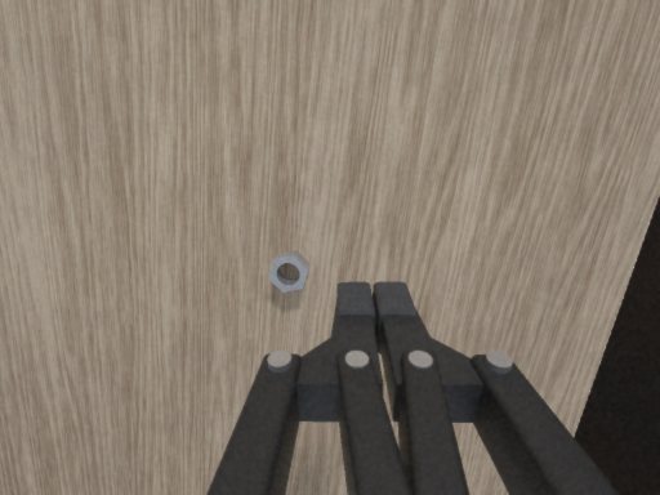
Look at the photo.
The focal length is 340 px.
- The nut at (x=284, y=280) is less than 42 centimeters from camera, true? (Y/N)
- Y
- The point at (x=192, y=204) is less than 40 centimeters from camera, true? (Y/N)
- Y
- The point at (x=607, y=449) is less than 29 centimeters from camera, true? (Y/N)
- N
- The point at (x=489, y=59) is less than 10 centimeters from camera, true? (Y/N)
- N
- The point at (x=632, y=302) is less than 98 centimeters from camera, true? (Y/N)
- Y
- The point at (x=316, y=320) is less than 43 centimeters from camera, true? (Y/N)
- Y
